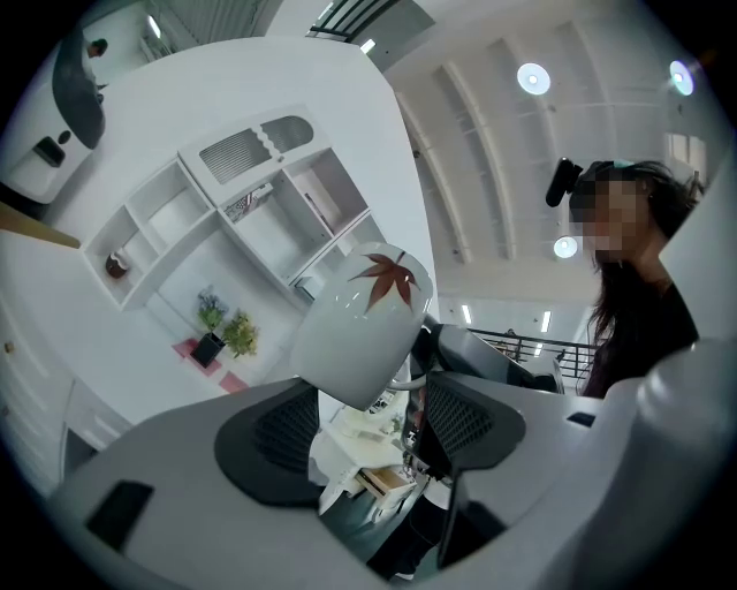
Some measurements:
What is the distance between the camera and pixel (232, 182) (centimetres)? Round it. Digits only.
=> 49
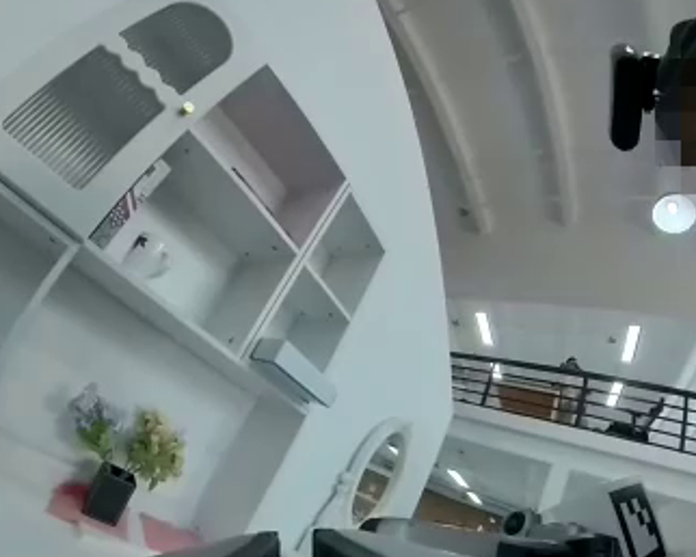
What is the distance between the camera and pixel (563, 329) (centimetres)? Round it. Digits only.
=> 584
